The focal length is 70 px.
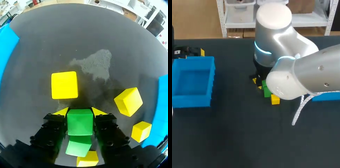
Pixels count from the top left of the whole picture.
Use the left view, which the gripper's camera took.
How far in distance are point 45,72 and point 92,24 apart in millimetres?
142

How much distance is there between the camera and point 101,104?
10.4cm

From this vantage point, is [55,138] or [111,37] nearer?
[55,138]

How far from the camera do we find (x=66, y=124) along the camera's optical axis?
0.264 feet

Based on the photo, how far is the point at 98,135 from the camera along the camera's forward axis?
61 millimetres

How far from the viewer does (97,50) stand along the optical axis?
0.115 meters

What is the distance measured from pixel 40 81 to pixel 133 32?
242 millimetres

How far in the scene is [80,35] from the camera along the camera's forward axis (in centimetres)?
11.9

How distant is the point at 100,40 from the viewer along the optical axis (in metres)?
0.119

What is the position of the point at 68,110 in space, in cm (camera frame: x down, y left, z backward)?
(3.7, 2.1, -9.8)

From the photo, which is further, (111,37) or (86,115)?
(111,37)

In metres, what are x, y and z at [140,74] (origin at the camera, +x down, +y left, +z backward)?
(-0.017, -0.109, -0.112)

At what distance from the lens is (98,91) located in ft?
0.349

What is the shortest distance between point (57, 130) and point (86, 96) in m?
0.061

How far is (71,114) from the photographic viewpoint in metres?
0.080

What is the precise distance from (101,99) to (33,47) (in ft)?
0.539

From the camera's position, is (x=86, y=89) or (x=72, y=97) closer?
(x=72, y=97)
